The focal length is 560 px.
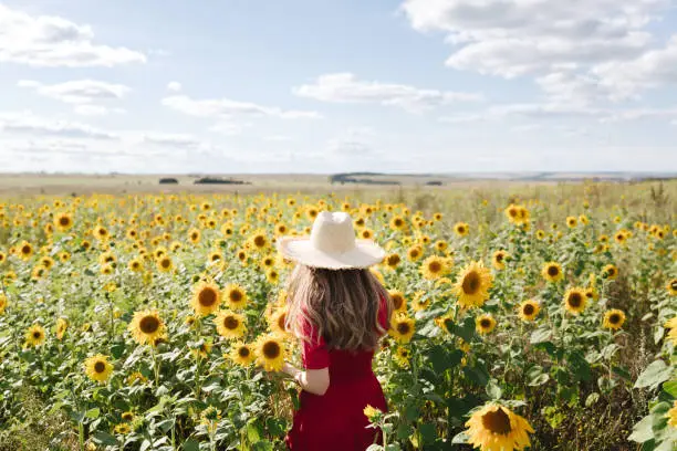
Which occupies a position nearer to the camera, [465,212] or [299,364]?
[299,364]

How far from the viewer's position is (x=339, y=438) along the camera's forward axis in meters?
2.92

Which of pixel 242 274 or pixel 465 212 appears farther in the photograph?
pixel 465 212

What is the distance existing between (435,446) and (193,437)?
1.56 metres

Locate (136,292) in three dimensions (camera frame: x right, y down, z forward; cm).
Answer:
(-215, 71, 599)

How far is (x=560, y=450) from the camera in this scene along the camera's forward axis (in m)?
3.75

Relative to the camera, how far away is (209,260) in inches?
209

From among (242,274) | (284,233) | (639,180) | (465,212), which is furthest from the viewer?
(639,180)

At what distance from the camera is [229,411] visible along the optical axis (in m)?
2.80

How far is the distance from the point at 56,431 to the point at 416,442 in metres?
2.33

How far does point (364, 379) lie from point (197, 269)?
274 cm

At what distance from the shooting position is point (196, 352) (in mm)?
3256

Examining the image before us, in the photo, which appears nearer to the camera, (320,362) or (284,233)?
(320,362)

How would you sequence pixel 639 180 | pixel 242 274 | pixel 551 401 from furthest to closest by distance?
pixel 639 180 > pixel 242 274 > pixel 551 401

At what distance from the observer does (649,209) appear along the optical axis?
11445 mm

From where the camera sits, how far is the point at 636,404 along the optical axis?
390 cm

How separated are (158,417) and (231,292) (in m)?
0.97

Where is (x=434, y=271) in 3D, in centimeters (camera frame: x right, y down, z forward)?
(64, 31, 375)

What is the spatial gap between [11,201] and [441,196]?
1243 cm

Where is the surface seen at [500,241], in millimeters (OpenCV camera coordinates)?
(1884, 186, 6539)

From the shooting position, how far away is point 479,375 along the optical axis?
320 cm

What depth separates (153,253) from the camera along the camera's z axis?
654cm

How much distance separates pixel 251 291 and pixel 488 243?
3429 mm
